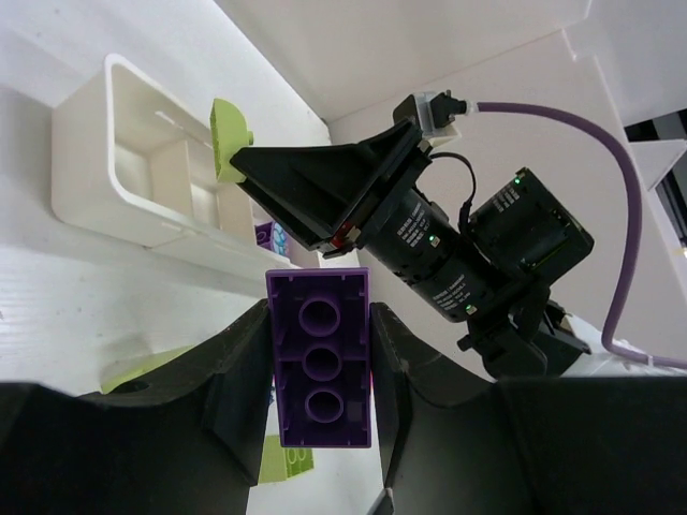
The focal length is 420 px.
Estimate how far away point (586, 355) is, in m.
0.319
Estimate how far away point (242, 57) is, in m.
0.583
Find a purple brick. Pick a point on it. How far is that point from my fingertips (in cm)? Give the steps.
Where the fingertips would meet: pixel (329, 309), depth ≈ 14.9 cm
Purple brick: pixel (318, 306), depth ≈ 13.7 cm
Forward = object depth − fingertip depth = 13.7 − 14.9 = -1.2 cm
Right of the fingertips ≈ -0.3 cm
Down from the fingertips ≈ -0.2 cm
Straight-line distance = √(forward² + right² + down²) = √((-1.2)² + (-0.3)² + (-0.2)²) = 1.3 cm
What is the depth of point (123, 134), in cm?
30.5
